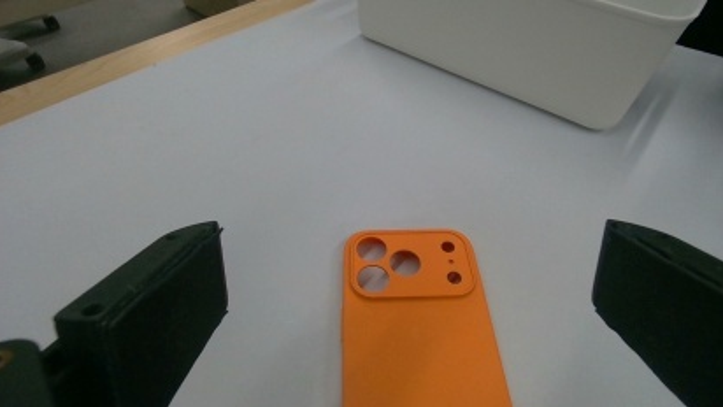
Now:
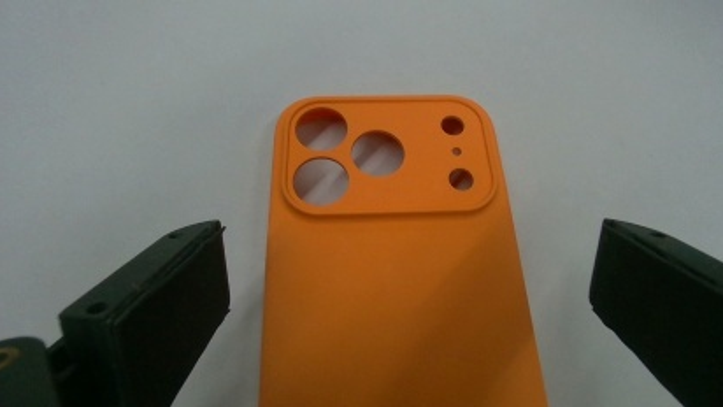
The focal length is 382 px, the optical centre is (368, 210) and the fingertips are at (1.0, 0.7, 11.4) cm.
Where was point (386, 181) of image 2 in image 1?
[410, 278]
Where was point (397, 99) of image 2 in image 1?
[415, 231]
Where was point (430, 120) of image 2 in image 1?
[435, 243]
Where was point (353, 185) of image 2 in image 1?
[391, 280]
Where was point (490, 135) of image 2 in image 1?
[470, 252]
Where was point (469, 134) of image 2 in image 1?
[458, 251]
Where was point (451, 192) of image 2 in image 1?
[449, 284]
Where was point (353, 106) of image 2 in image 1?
[389, 235]
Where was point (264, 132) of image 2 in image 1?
[335, 250]
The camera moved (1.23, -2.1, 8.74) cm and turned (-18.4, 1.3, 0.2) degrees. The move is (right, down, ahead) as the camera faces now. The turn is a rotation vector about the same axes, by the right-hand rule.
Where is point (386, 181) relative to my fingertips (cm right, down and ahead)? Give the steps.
Same point in image 1: (410, 278)
Lens distortion: small
Corrected for the turn = (410, 278) rotated by (18.4, -1.3, -0.2) degrees = (401, 154)
Disparity in y = 154 - 181 = -27 px
Pixels from centre = 154 - 210 = -56 px
Depth = (focal length * move down - pixels from centre * move ahead) / disparity = (382 * (-2.1) - (-56) * 8.74) / (-27) = (-802.2 - (-489.44)) / (-27) = -312.76 / (-27) = 11.6 cm
Right of the camera = (x - centre x) * depth / focal length = (386 - 368) * 11.6 / 382 = 0.5 cm
Down from the camera = (y - centre y) * depth / focal length = (181 - 210) * 11.6 / 382 = -0.9 cm
From the fingertips = (right, down, depth) - fingertips = (0.5, -0.9, 11.6) - (1.0, 0.7, 11.4) = (-0.5, -1.6, 0.2) cm
Would closing now pinch that exact spot? maybe
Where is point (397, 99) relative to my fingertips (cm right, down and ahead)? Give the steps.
Same point in image 1: (415, 231)
Lens distortion: small
Corrected for the turn = (415, 231) rotated by (18.4, -1.3, -0.2) degrees = (407, 106)
Disparity in x = 407 - 397 = 10 px
Pixels from centre = 407 - 368 = 39 px
Depth = (focal length * move right - pixels from centre * move ahead) / disparity = (382 * 1.23 - 39 * 8.74) / 10 = (469.86 - 340.86) / 10 = 129 / 10 = 12.9 cm
Right of the camera = (x - centre x) * depth / focal length = (397 - 368) * 12.9 / 382 = 1.0 cm
Down from the camera = (y - centre y) * depth / focal length = (99 - 210) * 12.9 / 382 = -3.7 cm
From the fingertips = (right, down, depth) - fingertips = (1.0, -3.7, 12.9) - (1.0, 0.7, 11.4) = (0.0, -4.4, 1.5) cm
Would closing now pinch that exact spot? no
